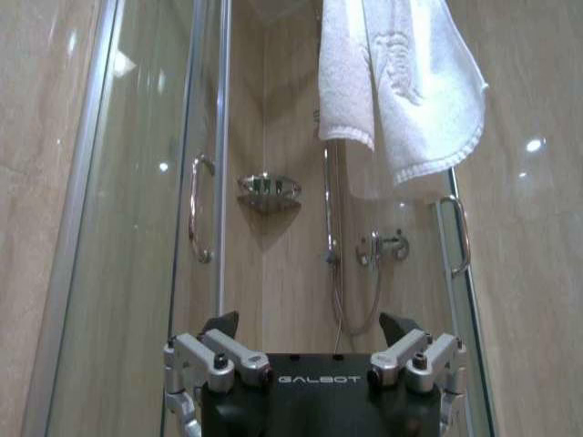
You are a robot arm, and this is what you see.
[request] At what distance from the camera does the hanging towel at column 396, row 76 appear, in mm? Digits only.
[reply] 489
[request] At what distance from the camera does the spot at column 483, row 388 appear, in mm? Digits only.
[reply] 610
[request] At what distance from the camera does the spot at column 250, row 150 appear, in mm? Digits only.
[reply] 1408
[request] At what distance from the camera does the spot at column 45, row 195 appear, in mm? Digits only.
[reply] 664
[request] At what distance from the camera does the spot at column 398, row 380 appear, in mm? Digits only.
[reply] 128
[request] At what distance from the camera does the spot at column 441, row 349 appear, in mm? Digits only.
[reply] 144
